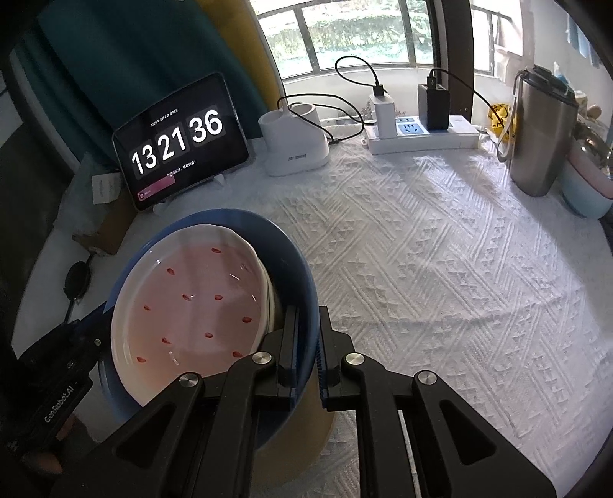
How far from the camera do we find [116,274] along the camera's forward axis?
31.2 centimetres

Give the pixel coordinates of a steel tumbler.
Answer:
[536,134]

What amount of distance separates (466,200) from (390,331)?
7.15 inches

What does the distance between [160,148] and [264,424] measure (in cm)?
42.3

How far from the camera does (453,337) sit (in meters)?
0.16

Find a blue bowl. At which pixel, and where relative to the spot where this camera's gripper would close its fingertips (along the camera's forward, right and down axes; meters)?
[291, 261], offset (-0.007, -0.007, -0.031)

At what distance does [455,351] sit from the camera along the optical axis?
15.1cm

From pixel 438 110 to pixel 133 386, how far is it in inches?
16.98

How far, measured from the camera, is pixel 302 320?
0.10 metres

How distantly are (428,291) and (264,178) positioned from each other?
0.27 meters

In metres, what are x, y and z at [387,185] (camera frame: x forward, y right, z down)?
(0.271, 0.105, -0.080)

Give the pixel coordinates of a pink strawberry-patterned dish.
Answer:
(199,307)

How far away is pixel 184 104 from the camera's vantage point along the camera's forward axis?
0.994 feet

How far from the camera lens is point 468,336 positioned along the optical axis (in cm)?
15.3

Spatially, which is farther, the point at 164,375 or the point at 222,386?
the point at 164,375

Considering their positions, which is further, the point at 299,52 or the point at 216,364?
the point at 299,52

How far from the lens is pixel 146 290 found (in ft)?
0.48

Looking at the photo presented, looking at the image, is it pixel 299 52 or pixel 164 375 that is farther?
pixel 299 52

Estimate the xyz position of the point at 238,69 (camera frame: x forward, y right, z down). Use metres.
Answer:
(0.279, -0.102, -0.284)

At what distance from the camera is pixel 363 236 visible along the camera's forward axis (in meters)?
0.24

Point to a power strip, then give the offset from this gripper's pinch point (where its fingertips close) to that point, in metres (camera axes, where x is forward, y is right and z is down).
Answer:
[422, 134], offset (0.149, 0.169, -0.202)
